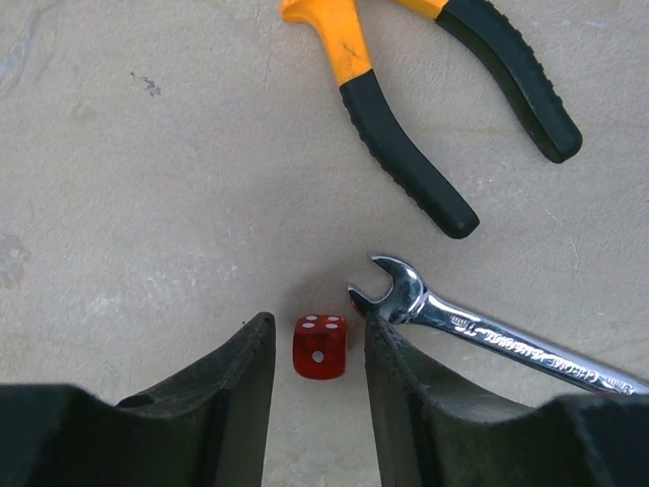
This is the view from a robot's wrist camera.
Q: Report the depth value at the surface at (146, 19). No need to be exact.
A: ~148mm
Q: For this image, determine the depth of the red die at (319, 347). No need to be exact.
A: ~148mm
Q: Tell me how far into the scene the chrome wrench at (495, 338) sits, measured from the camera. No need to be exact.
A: ~151mm
